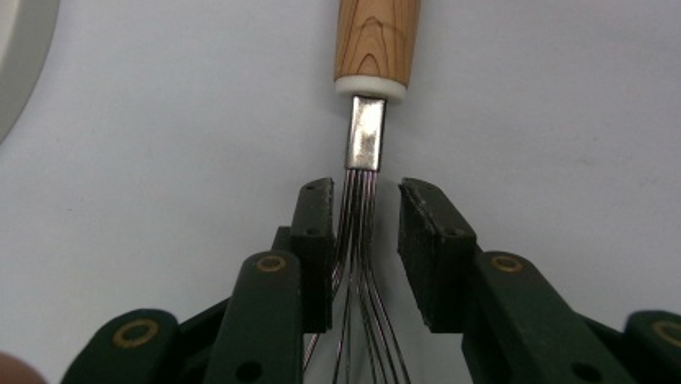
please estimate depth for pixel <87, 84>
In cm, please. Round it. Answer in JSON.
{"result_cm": 12}
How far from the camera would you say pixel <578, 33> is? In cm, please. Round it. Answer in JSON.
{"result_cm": 11}
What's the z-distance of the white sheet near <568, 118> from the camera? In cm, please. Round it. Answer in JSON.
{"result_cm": 11}
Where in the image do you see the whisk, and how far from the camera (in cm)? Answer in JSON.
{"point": [365, 142], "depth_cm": 10}
